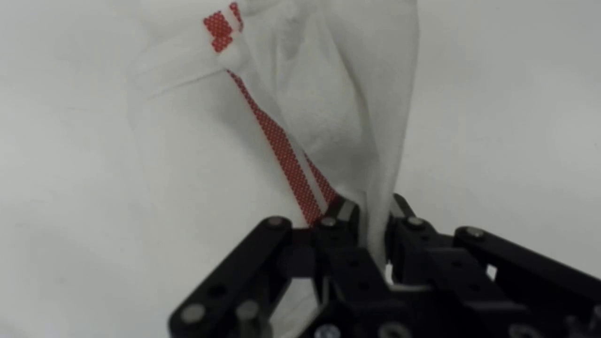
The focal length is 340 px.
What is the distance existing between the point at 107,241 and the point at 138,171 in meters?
0.047

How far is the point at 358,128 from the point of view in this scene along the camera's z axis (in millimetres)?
164

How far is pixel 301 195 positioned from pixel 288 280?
0.394ft

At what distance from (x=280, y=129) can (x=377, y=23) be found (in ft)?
0.283

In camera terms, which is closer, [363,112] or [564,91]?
[363,112]

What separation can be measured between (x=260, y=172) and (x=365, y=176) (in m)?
0.078

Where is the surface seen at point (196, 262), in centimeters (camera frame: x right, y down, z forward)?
(-6.7, 5.9, 22.0)

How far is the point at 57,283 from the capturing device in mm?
211

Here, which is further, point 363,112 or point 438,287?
point 363,112

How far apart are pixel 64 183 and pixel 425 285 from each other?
0.692 feet

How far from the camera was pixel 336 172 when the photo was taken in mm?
171

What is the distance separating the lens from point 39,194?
20.7 cm

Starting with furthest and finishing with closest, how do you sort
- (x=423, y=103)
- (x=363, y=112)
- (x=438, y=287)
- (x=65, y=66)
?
1. (x=423, y=103)
2. (x=65, y=66)
3. (x=363, y=112)
4. (x=438, y=287)

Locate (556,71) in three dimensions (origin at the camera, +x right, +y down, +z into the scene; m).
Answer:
(0.188, -0.073, 0.254)

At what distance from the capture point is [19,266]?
0.679ft

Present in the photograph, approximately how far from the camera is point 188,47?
208 millimetres

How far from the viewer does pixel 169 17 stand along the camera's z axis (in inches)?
8.39

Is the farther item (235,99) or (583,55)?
(583,55)

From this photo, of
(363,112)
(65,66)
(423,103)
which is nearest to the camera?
(363,112)

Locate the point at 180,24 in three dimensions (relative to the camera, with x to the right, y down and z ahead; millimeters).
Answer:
(-75, -90, 214)

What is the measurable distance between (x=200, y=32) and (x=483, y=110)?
0.655 feet

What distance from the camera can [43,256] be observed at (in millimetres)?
209

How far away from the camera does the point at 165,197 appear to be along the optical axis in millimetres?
214
